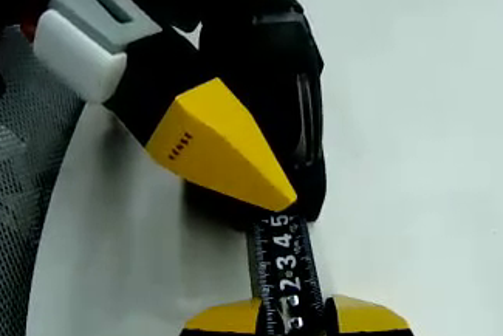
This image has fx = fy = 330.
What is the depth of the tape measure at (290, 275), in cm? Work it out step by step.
Physical span ≈ 2.5 cm
Opposite edges: (253, 284), (317, 270)
Span in pixels = √((317 − 253)² + (284 − 270)²) = 66 px
Distance = focal length × physical span / span in pixels = 330 × 2.5 / 66 = 12.5 cm
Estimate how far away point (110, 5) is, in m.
0.09
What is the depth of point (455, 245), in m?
0.13
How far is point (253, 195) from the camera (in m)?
0.11
